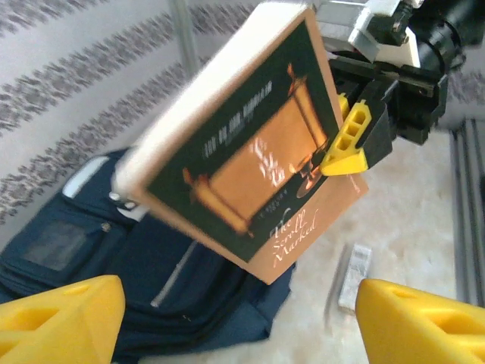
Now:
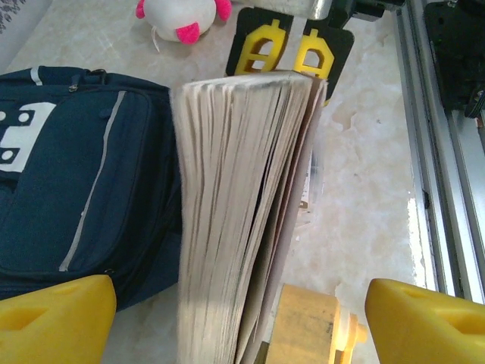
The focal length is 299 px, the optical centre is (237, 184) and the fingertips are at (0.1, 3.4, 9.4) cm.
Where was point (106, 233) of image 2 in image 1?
[193, 288]
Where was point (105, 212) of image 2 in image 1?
[195, 272]
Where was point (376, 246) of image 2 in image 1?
out of view
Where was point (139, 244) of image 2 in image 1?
[214, 305]
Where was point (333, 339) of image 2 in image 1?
out of view
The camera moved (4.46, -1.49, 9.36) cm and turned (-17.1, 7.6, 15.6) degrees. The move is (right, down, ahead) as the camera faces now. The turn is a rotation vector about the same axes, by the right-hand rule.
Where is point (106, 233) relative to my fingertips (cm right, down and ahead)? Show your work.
Match in image 1: (193, 288)
Lens distortion: small
Without the rotation = (193, 288) rotated by (17.1, -7.6, -15.6) degrees = (173, 210)
Parallax in x = 173 − 106 = 67 px
Pixels from centre = 173 − 237 = -64 px
Depth = (focal length × move right − pixels from centre × move ahead) / parallax = (299 × 4.46 − (-64) × 9.36) / 67 = (1333.54 − (-599.04)) / 67 = 1932.58 / 67 = 28.8 cm
Right of the camera = (x − centre x) × depth / focal length = (106 − 237) × 28.8 / 299 = -12.6 cm
Down from the camera = (y − centre y) × depth / focal length = (233 − 184) × 28.8 / 299 = 4.7 cm
Offset = (right, down, depth) − fingertips = (-12.6, 4.7, 28.8) − (0.1, 3.4, 9.4) = (-12.7, 1.3, 19.4) cm
Between the fingers? no
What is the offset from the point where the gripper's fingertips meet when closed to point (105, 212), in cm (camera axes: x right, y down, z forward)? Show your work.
Match in image 1: (195, 272)
Lens distortion: small
Without the rotation = (195, 272) rotated by (17.1, -7.6, -15.6) degrees = (170, 195)
Parallax in x = 170 − 105 = 65 px
Pixels from centre = 170 − 237 = -67 px
Depth = (focal length × move right − pixels from centre × move ahead) / parallax = (299 × 4.46 − (-67) × 9.36) / 65 = (1333.54 − (-627.12)) / 65 = 1960.66 / 65 = 30.2 cm
Right of the camera = (x − centre x) × depth / focal length = (105 − 237) × 30.2 / 299 = -13.3 cm
Down from the camera = (y − centre y) × depth / focal length = (212 − 184) × 30.2 / 299 = 2.8 cm
Offset = (right, down, depth) − fingertips = (-13.3, 2.8, 30.2) − (0.1, 3.4, 9.4) = (-13.4, -0.6, 20.8) cm
Between the fingers? no
